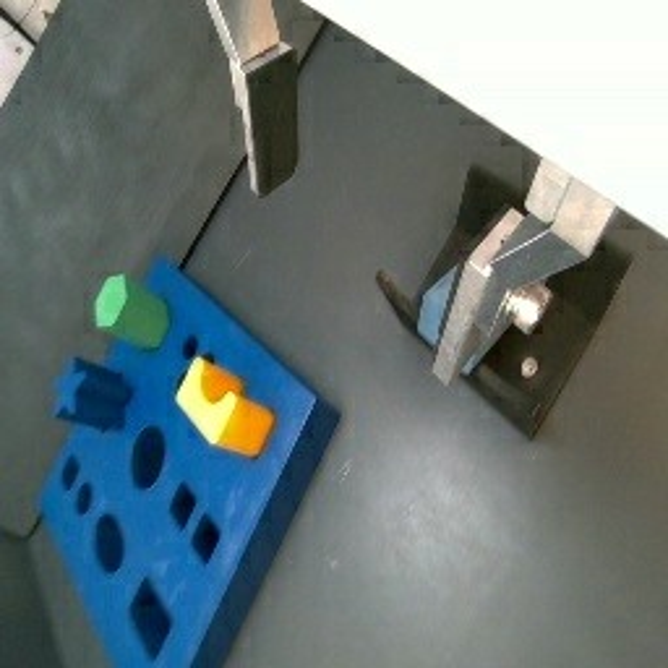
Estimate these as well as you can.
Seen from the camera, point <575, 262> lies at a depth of 9.0cm.
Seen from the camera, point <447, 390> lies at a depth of 32.1cm.
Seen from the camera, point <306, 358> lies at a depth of 38.1cm.
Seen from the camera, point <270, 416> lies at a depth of 31.8cm.
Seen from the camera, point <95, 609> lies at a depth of 35.1cm.
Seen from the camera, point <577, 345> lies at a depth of 28.2cm.
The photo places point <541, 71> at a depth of 6.5cm.
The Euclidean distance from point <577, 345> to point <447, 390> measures 9.3cm.
